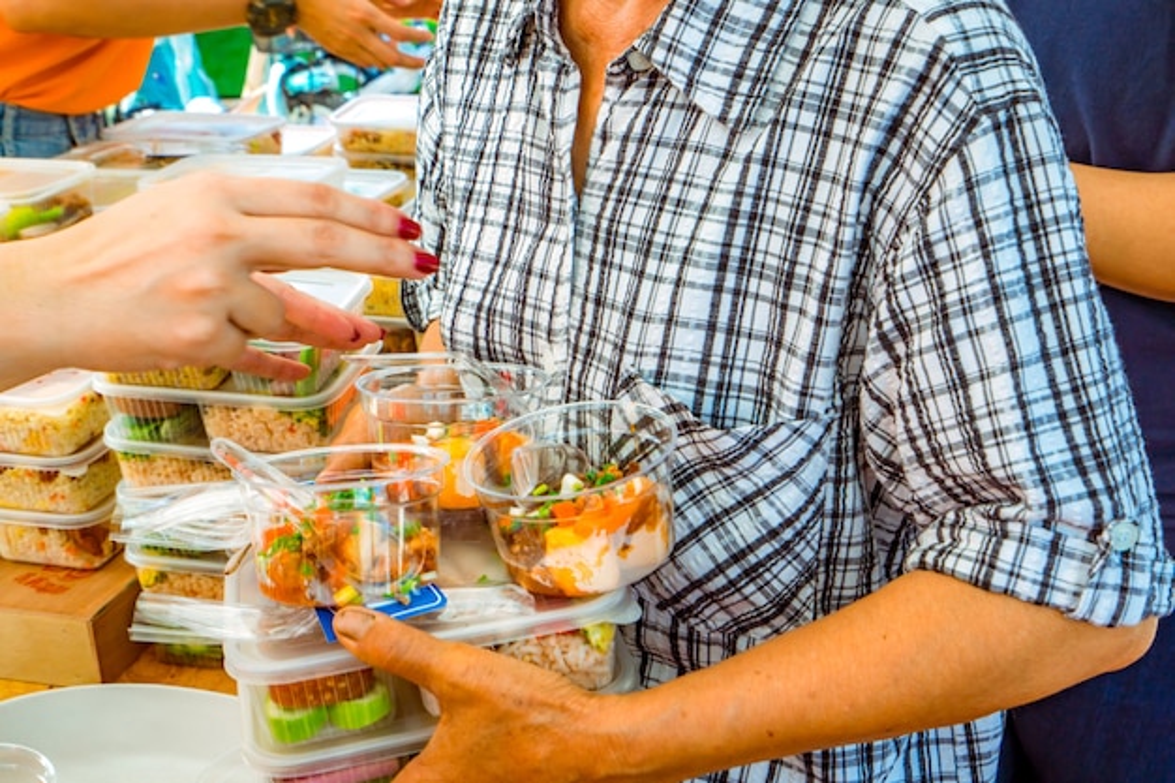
Q1. Along its longest axis, how long is the plastic container lid at (470, 629)?
A1. 191 mm

Q2. Would you mind estimating how wide the transparent plastic cup at (579, 494) is?
A2. 88 mm

Q3. What's the z-distance of the plastic spoon at (261, 475) from the camera?
A3. 824 mm

